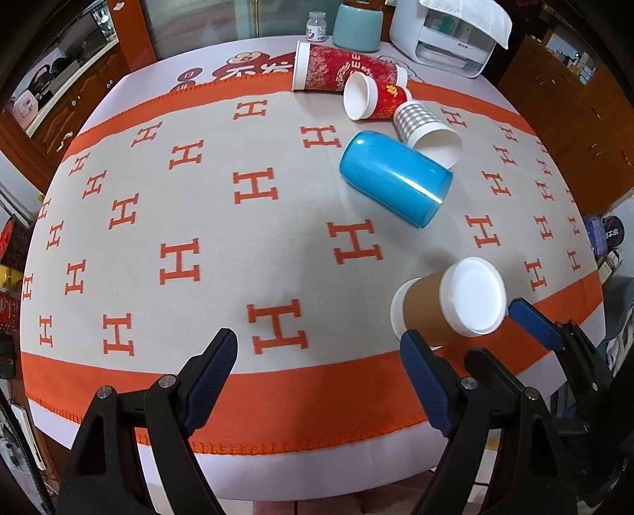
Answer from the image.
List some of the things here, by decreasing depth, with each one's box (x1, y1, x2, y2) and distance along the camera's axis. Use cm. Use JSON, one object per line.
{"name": "large red paper cup", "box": [343, 72, 412, 120], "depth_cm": 26.1}
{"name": "large red paper cup", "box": [292, 42, 407, 92], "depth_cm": 25.7}
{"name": "orange white tablecloth", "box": [21, 72, 604, 500], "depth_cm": 23.4}
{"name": "gray checkered paper cup", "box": [393, 100, 462, 169], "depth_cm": 23.0}
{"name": "blue cylinder", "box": [340, 131, 453, 228], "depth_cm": 20.3}
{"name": "brown paper cup", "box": [390, 257, 506, 348], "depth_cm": 14.0}

